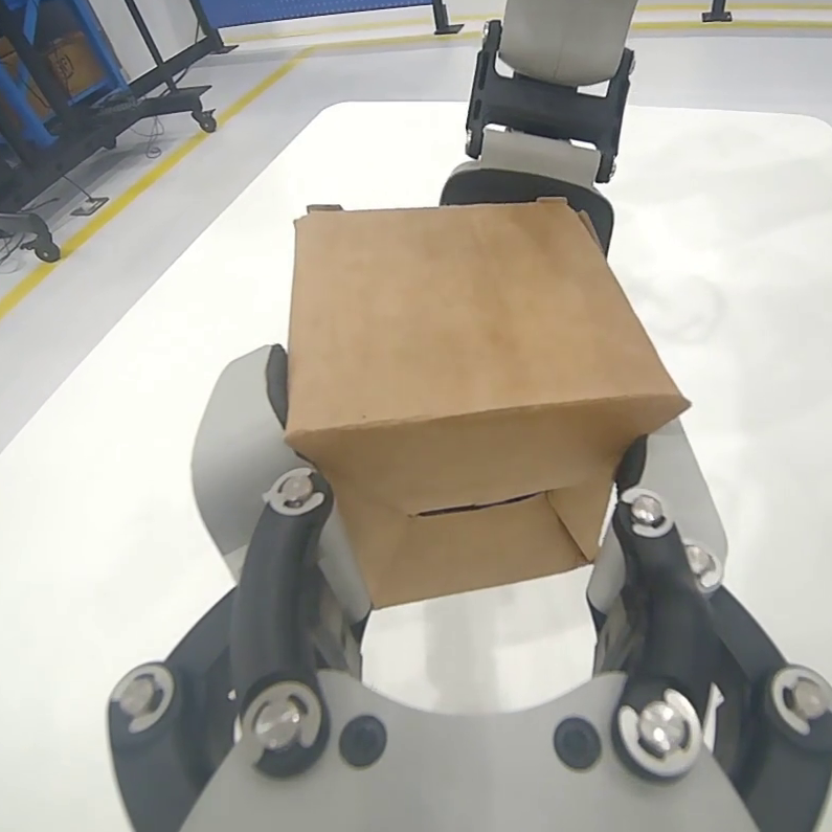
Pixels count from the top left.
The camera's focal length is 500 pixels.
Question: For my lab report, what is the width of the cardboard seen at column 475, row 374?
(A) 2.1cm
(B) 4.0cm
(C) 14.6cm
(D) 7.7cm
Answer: D

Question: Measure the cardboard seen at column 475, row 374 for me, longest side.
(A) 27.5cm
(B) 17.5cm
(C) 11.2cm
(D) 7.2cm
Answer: C

